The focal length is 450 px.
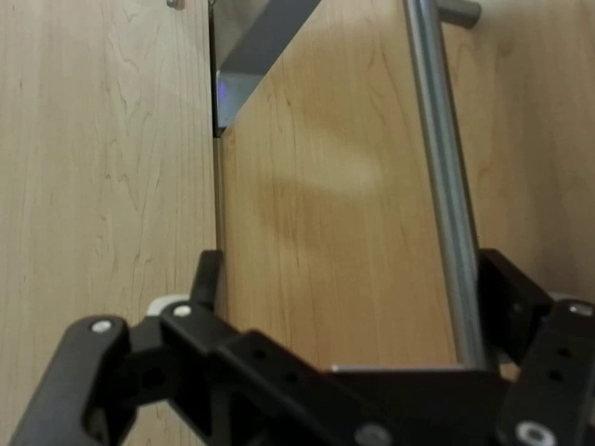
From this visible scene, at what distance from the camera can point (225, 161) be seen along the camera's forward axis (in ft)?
1.560

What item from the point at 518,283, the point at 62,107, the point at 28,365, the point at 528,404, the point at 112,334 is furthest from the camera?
the point at 62,107

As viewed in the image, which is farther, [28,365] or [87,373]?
[28,365]

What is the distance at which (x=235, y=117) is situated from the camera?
468 mm

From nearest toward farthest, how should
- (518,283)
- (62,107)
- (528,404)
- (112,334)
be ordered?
(528,404), (112,334), (518,283), (62,107)

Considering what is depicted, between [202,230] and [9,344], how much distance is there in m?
0.194

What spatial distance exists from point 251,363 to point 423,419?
33mm

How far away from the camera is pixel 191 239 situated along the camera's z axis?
44.3 cm

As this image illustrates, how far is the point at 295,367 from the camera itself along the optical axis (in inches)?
3.47

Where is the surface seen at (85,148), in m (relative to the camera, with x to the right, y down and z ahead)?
(-0.204, -0.072, 0.425)

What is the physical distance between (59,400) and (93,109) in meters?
0.416

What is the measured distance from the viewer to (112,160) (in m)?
0.432

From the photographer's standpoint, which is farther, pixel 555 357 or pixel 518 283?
pixel 518 283

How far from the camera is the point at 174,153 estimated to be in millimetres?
456

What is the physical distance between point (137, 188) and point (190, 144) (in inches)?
2.87

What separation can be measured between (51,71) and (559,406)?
48.8 cm

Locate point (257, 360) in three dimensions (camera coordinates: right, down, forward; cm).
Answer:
(-0.8, 2.7, 8.9)

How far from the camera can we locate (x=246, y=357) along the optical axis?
0.293ft

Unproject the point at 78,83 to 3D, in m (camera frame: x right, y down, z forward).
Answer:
(-0.218, -0.139, 0.438)

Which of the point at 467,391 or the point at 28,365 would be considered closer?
the point at 467,391

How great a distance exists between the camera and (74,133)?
1.394ft

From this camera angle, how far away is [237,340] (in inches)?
3.72

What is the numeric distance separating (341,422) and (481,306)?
0.092m
